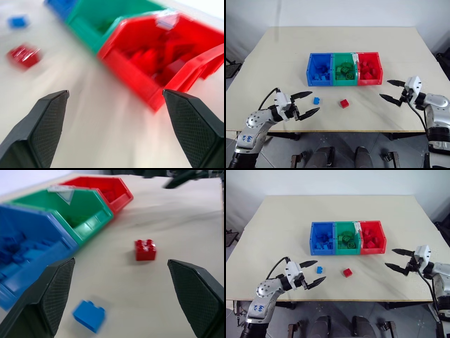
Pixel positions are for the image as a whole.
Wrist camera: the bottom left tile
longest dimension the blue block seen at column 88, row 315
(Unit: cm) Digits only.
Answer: 3
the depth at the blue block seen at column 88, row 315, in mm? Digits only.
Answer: 150
